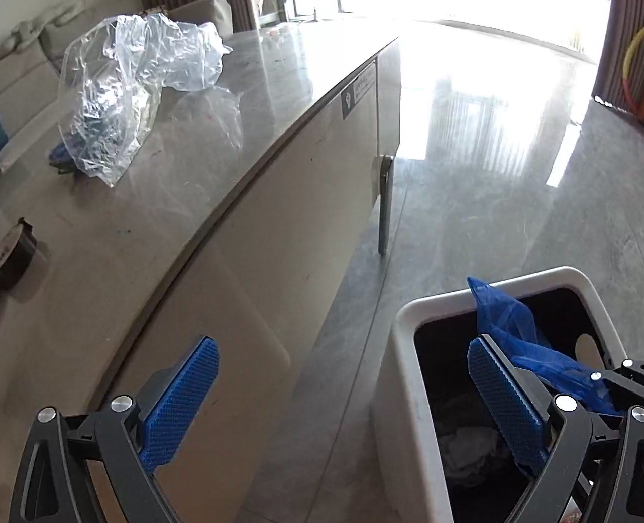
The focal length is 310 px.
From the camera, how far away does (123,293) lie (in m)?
0.110

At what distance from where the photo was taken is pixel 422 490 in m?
0.147

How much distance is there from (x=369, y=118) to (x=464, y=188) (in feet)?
1.631

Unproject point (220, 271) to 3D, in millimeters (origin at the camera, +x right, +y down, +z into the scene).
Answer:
(-51, 5, 151)

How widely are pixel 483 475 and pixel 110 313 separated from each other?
0.442 metres

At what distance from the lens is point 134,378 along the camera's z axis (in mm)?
103

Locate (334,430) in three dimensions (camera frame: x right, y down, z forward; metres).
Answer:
(0.016, 0.256, 0.418)

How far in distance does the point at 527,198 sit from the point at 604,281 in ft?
1.008

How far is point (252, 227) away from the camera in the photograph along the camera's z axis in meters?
0.171

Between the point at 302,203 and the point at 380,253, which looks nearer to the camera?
the point at 302,203

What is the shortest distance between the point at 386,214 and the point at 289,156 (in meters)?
0.372

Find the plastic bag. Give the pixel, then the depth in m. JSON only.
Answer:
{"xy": [138, 86], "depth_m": 0.170}

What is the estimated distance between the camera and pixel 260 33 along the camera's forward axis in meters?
0.489

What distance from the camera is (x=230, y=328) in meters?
0.170

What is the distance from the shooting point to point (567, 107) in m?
1.077

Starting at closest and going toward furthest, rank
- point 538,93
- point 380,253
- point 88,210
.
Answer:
point 88,210 → point 380,253 → point 538,93

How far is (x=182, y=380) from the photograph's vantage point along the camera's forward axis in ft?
0.267

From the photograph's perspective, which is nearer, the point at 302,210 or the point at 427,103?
the point at 302,210
